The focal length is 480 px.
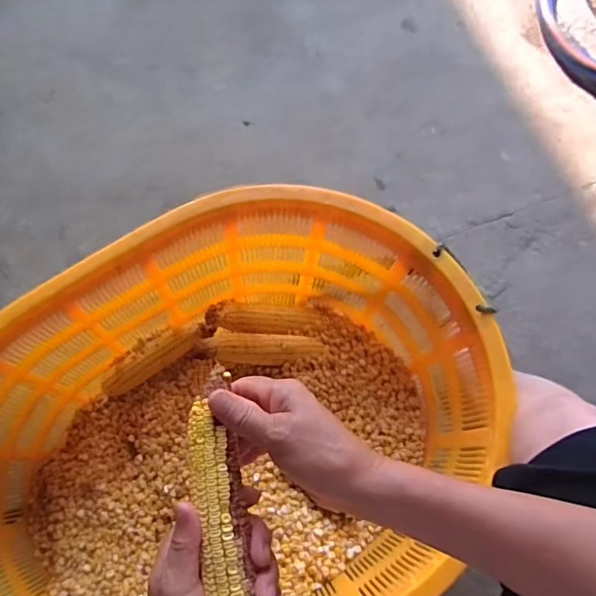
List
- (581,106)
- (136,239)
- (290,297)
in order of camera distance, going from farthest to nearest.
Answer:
(581,106)
(290,297)
(136,239)

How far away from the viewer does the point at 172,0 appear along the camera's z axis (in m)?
1.096

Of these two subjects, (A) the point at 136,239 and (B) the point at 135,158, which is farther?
(B) the point at 135,158

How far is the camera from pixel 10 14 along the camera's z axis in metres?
1.061

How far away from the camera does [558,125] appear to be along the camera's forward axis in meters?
1.025

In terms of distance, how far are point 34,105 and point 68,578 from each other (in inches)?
35.19

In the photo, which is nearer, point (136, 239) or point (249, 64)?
point (136, 239)

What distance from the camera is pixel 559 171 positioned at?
3.251 feet

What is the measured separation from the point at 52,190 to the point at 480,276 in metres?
0.810

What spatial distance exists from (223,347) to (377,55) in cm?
72.8

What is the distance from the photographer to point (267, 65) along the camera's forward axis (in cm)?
104.7

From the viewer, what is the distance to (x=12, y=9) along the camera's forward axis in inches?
42.13

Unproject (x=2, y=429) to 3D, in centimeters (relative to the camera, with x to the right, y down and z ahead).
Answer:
(-37.3, 16.5, 55.3)

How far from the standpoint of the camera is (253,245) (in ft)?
2.050

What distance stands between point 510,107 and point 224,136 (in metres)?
0.550

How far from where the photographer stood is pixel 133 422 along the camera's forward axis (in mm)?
661

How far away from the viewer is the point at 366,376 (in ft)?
2.208

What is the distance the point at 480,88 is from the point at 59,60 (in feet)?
2.777

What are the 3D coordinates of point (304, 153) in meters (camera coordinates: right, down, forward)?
(0.006, -0.266, 0.959)

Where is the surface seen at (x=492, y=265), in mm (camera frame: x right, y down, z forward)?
(334, -49, 905)

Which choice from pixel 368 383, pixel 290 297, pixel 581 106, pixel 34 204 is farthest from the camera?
pixel 581 106

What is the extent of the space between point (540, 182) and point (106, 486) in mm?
913

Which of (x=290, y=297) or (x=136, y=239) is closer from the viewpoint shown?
(x=136, y=239)
